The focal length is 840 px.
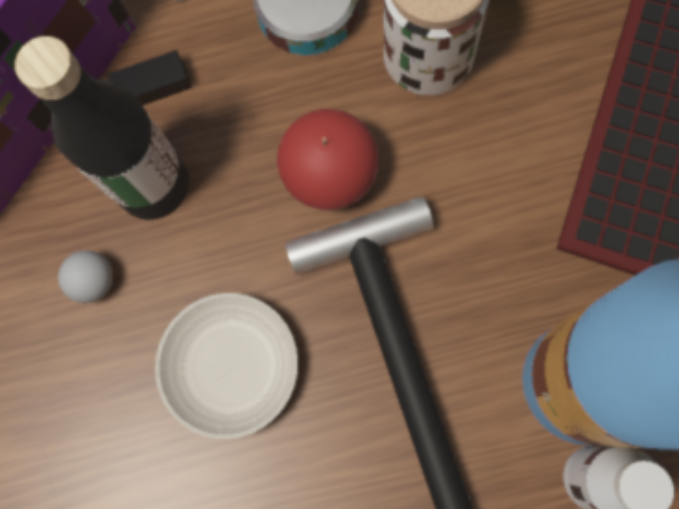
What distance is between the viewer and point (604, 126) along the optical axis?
2.137ft

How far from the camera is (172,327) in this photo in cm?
62.4

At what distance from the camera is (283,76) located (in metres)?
0.69

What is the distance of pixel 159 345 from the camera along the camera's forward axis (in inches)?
24.47

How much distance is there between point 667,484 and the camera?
0.50m

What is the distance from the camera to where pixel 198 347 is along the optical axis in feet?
2.10

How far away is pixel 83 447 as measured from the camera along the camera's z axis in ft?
2.08

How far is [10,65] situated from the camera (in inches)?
22.67
